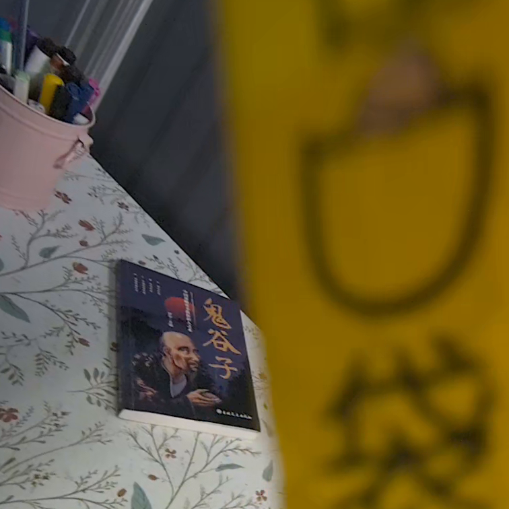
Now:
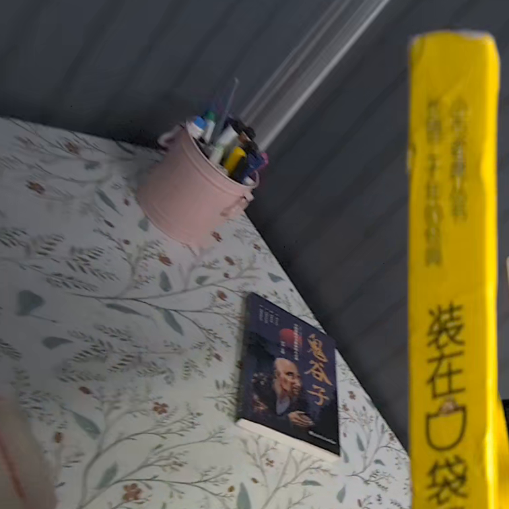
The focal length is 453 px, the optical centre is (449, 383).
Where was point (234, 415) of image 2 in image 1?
[115, 407]
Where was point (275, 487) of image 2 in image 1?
[181, 480]
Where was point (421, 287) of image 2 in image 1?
moved
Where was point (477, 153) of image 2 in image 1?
moved
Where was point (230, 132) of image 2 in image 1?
[38, 56]
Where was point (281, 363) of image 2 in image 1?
[170, 337]
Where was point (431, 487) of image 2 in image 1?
moved
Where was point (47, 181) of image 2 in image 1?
out of view
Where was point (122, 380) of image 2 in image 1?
out of view
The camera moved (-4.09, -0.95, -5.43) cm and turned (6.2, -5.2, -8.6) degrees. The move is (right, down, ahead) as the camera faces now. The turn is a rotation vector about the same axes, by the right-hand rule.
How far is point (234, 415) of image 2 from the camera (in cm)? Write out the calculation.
In image 1: (115, 407)
Lens distortion: small
Corrected for the turn = (115, 407) rotated by (-6.2, 5.2, 8.6) degrees = (170, 409)
Disparity in x = 170 − 234 = -64 px
Pixels from centre = 170 − 449 = -279 px
Depth = (focal length × move right − pixels from centre × move ahead) ÷ disparity = (453 × (-4.09) − (-279) × (-5.43)) ÷ (-64) = (-1852.77 − 1514.97) ÷ (-64) = -3367.74 ÷ (-64) = 52.6 cm
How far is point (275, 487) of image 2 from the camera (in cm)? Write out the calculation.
In image 1: (181, 480)
Lens distortion: small, but non-square pixels can throw off triangulation
Depth ≈ 52.2 cm
